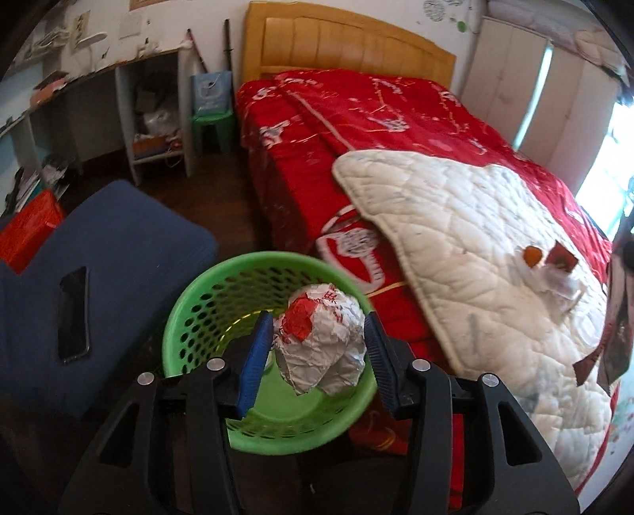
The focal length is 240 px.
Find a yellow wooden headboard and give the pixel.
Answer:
(337, 40)

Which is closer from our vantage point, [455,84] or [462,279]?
[462,279]

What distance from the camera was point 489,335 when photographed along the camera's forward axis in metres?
0.211

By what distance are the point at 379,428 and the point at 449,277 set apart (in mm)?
234

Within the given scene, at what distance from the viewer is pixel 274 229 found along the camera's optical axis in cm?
68.7

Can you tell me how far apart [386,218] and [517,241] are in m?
0.292

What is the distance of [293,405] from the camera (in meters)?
0.408

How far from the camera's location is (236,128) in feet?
4.493

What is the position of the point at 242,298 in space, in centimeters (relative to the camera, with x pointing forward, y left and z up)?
(37.6, 12.2, -6.8)

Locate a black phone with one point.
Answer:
(73, 313)

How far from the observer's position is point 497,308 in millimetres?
229

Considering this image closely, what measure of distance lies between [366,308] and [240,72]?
1.633 metres

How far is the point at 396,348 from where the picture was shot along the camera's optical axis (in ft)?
0.280

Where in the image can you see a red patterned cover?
(357,119)

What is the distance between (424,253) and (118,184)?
2.191 ft

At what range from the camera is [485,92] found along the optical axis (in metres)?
1.482

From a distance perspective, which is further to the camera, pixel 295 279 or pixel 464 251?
pixel 295 279

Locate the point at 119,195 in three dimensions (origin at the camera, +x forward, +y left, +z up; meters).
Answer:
(0.405, 0.451, 0.136)

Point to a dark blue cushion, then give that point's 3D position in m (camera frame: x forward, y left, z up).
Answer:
[119, 246], at (0.321, 0.347, 0.017)

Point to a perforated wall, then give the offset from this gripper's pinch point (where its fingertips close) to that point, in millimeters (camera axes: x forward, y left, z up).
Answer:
(190, 317), offset (162, 173, -49)

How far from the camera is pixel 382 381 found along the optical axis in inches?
3.06

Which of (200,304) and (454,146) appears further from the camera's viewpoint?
(454,146)
